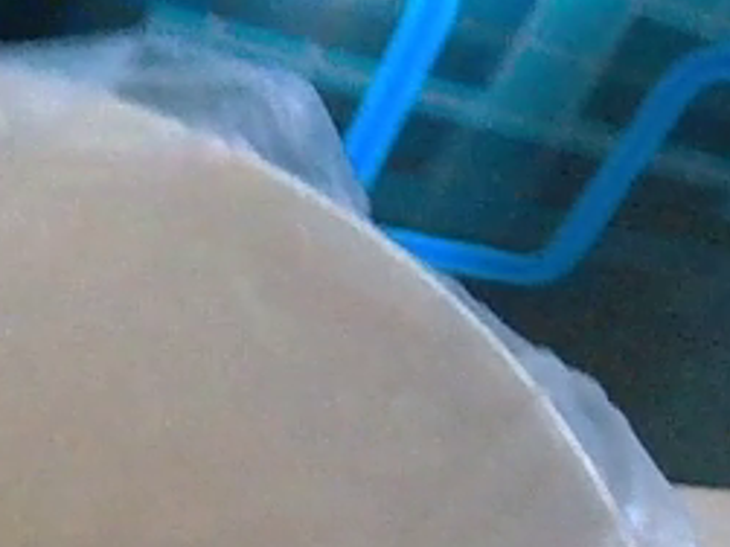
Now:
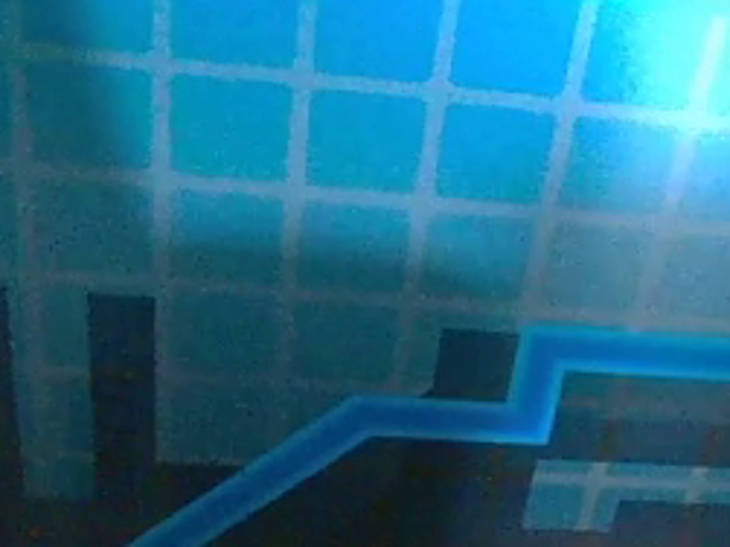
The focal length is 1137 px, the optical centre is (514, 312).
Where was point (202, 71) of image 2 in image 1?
out of view
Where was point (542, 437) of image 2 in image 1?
out of view
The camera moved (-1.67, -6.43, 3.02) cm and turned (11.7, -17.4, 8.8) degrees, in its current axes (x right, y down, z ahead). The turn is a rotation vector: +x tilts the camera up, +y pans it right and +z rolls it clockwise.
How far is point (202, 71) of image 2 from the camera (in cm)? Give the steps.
Match in image 1: out of view, so can't triangulate
Depth by eye ≈ 30.5 cm
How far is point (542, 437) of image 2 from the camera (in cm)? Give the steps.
Match in image 1: out of view, so can't triangulate
Depth by eye ≈ 39.2 cm
